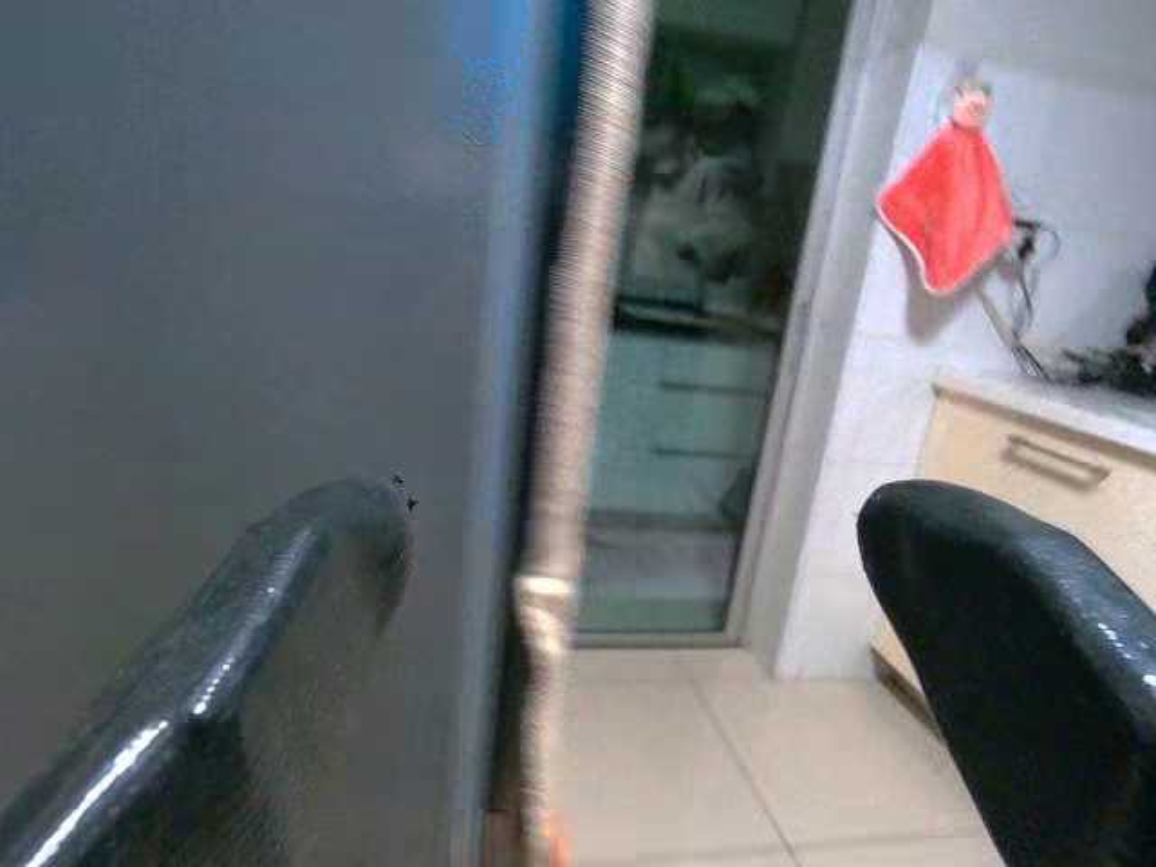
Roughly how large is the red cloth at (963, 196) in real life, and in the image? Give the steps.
Physical size ≈ 19.0 cm
Edges: (911, 250), (996, 164)
Size in the image = √((996 - 911)² + (250 - 164)²) = 121 px
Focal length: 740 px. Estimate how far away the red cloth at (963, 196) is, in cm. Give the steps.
Distance = focal length · physical size / size in the image = 740 · 19.0 / 121 = 116.2 cm
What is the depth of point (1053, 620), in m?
0.065
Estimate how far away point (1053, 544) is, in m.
0.071
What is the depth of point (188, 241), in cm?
21.7
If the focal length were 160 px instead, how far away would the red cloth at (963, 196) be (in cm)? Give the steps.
Distance = focal length · physical size / size in the image = 160 · 19.0 / 121 = 25.1 cm
